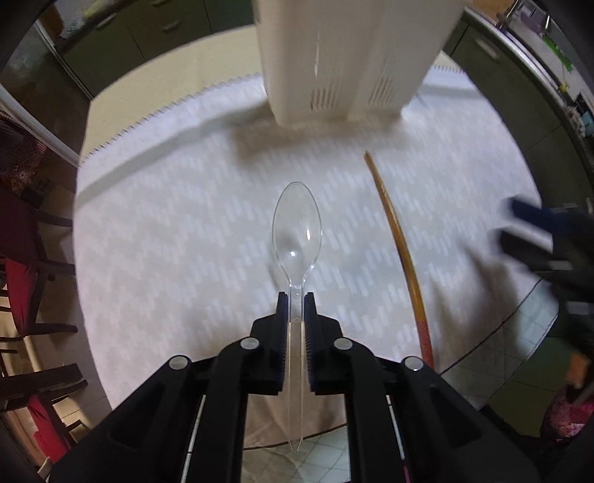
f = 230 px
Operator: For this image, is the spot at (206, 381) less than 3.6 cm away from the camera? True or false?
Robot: false
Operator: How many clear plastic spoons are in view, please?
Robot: Just one.
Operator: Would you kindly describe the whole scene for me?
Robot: A black gripper reaches over a table covered with a pale patterned cloth, with a clear plastic spoon between its fingers. A thin brown stick with a reddish end lies to the right, and a white container with slots stands at the back. Dark green cabinets and dark red chairs can be seen around the table.
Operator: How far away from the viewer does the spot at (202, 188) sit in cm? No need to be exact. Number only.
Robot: 17
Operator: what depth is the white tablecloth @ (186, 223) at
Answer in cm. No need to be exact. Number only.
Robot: 16
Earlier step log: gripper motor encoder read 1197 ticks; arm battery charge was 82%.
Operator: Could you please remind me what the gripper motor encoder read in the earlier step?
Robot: The gripper motor encoder read 1197 ticks.
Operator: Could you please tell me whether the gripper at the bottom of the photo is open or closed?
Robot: Nearly closed, around the spoon's handle.
